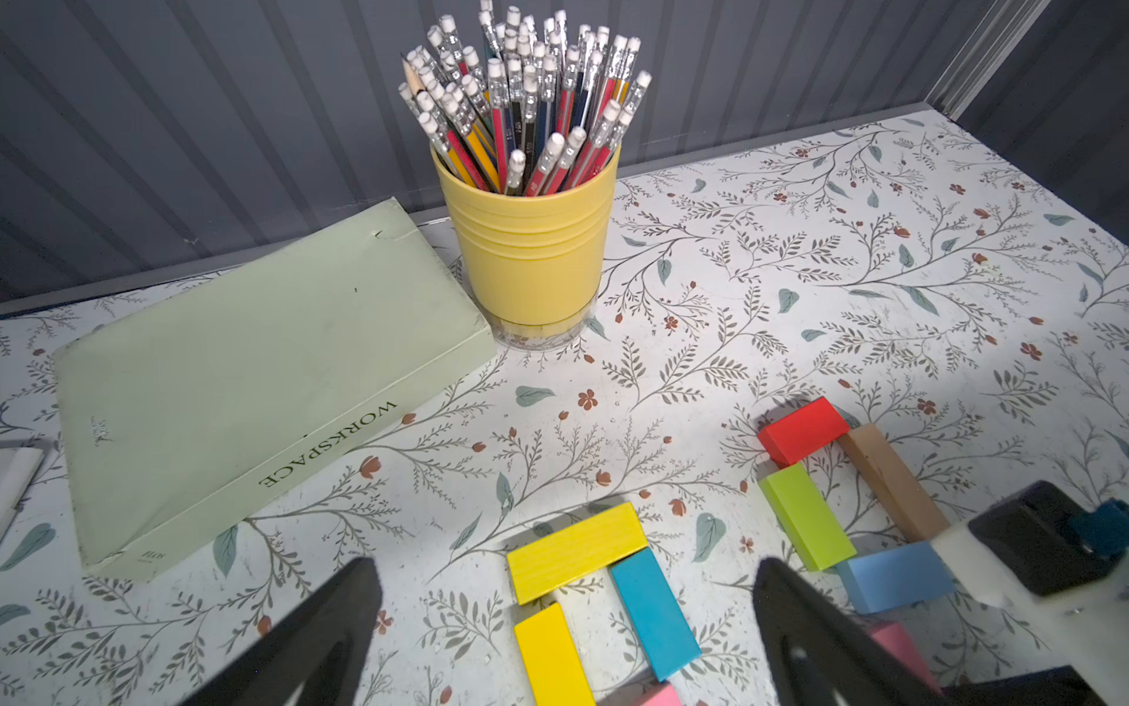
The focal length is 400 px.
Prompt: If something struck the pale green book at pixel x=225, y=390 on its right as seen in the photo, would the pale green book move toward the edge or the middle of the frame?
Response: The edge.

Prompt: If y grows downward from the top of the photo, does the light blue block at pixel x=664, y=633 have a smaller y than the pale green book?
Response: No.

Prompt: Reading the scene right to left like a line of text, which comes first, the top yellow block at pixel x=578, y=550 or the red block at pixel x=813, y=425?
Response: The red block.

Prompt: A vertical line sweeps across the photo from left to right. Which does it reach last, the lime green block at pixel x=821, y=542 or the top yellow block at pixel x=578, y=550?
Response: The lime green block.

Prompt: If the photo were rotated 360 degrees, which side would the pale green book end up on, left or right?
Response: Left.

